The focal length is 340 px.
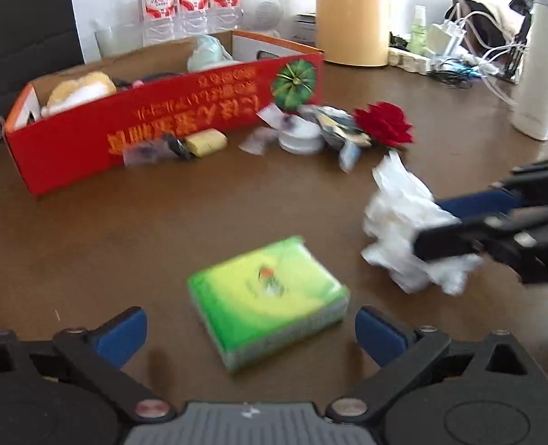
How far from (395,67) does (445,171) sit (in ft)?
1.259

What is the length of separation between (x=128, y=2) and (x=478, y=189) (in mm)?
603

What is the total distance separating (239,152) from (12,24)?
402mm

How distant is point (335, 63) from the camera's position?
555 mm

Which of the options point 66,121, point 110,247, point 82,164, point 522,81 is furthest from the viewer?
point 522,81

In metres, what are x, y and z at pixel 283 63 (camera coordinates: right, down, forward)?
(0.012, -0.157, 0.309)

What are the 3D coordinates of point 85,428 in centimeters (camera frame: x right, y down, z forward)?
(-3.3, 3.7, 4.5)

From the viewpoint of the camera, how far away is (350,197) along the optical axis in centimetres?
24.5

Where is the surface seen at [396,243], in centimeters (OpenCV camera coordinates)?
(6.7, 1.1, 17.7)

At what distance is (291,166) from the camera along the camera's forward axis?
277 millimetres

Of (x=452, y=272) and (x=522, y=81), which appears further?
(x=522, y=81)

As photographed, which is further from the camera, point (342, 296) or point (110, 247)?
point (110, 247)

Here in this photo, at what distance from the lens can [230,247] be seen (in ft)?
0.676

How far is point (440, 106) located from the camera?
0.411 m

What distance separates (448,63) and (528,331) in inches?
22.67

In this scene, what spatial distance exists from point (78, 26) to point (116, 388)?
24.40 inches

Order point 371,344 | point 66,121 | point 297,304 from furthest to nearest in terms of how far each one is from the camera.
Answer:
point 66,121 > point 297,304 > point 371,344

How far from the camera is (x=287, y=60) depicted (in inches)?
12.17

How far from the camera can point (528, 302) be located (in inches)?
6.52

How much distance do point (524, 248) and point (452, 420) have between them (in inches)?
3.45

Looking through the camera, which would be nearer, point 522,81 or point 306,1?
point 522,81

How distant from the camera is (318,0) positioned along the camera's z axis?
1.665 feet

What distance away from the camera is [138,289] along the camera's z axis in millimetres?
180
